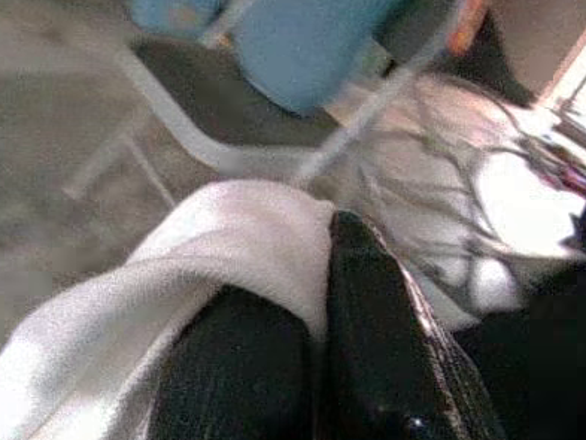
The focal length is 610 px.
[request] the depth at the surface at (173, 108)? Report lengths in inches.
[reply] ~36.6 in
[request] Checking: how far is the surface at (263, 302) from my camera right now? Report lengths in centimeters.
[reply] ~6.7 cm
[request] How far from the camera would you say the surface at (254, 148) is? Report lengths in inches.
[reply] ~36.1 in
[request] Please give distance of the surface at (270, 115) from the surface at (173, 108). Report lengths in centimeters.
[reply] ~17.2 cm
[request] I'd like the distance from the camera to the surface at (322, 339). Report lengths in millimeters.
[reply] ~67 mm
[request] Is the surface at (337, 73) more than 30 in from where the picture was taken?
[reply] yes
